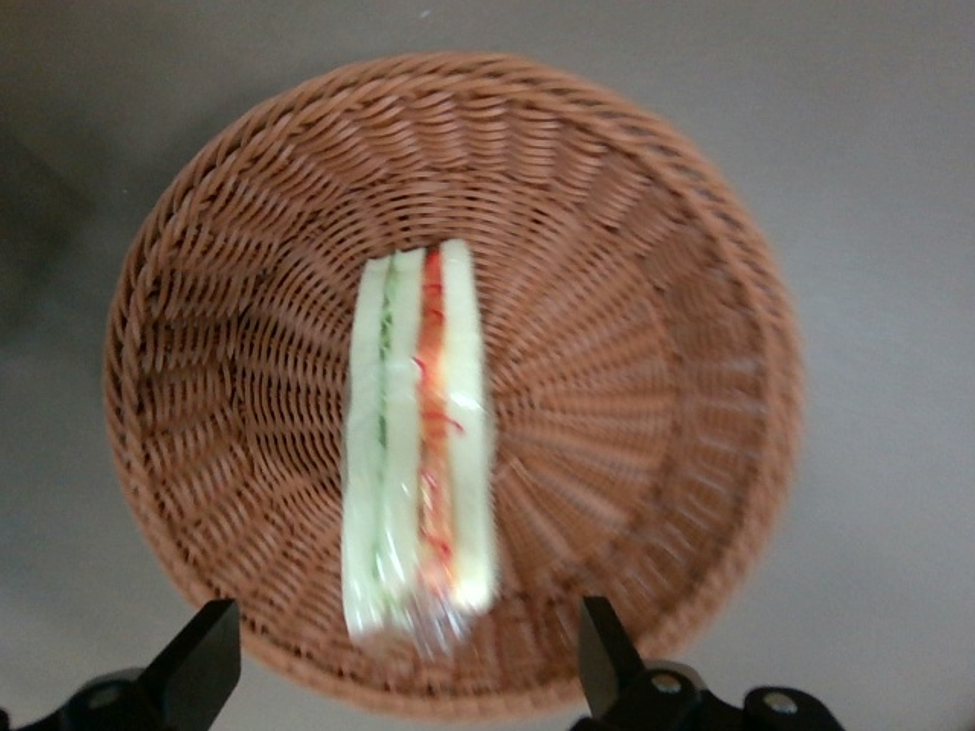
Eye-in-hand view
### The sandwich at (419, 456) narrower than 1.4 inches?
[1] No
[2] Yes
1

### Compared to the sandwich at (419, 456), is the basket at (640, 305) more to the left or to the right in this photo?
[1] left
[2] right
2

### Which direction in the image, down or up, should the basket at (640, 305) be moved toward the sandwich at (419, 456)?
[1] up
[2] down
2

